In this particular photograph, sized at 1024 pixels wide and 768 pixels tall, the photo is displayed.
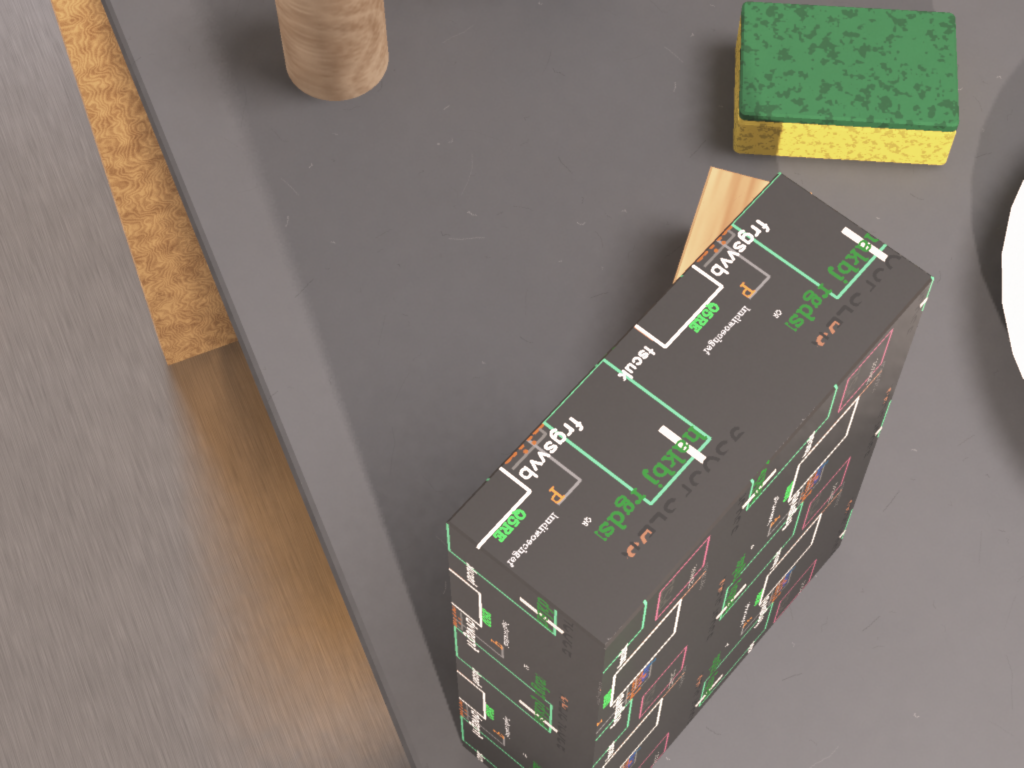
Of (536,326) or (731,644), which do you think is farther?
(536,326)

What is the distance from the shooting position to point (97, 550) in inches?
64.16

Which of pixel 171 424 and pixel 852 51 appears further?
pixel 171 424

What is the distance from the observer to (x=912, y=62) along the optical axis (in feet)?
2.865

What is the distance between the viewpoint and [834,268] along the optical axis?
0.623 m

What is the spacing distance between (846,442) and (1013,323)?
17.9 cm

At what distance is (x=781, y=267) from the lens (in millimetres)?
623

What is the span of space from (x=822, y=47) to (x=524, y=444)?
0.348 meters

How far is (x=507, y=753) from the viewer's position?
0.728 m

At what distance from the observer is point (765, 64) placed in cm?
87.3

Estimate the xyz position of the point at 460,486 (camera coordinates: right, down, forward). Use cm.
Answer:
(-2.0, 4.1, 81.7)

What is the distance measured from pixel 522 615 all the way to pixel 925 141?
36.3 cm

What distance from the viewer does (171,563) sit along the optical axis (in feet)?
5.329

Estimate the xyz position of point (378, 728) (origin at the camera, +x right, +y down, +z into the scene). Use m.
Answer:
(-0.101, 0.261, 1.562)

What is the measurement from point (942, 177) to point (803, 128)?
2.62 inches

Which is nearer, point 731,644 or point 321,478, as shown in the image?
point 731,644

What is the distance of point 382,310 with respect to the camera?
85.4 centimetres
